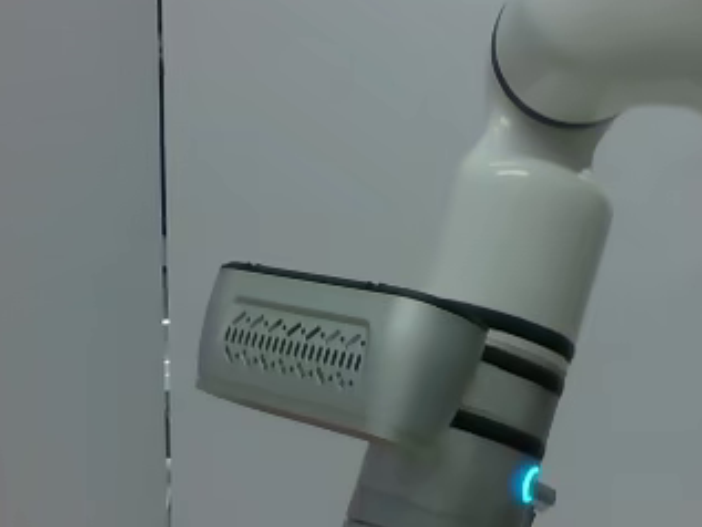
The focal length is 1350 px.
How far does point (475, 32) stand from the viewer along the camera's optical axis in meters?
0.964

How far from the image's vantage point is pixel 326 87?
3.271 feet

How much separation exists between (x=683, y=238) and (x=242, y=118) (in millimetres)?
333

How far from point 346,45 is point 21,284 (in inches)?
11.98

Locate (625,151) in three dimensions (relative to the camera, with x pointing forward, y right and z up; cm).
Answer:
(91.3, 18.0, 7.3)

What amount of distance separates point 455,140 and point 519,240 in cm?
51.0

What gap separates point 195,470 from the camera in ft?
3.215

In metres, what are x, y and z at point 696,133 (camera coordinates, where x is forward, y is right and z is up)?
(0.900, 0.221, 0.083)

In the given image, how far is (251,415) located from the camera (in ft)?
3.190

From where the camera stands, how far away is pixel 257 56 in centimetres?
102.2

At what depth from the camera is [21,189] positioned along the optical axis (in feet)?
2.868

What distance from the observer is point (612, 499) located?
876 millimetres

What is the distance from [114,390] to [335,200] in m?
0.210

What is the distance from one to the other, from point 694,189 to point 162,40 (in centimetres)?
41.9

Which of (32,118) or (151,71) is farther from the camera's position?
(151,71)

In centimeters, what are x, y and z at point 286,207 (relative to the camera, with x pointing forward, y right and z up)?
(99.2, -4.7, 4.2)

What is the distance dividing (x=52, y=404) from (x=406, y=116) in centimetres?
32.2

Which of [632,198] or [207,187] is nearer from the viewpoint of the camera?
[632,198]

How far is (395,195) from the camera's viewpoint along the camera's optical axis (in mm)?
963

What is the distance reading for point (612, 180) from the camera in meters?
0.912

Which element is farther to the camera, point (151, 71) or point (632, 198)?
point (151, 71)
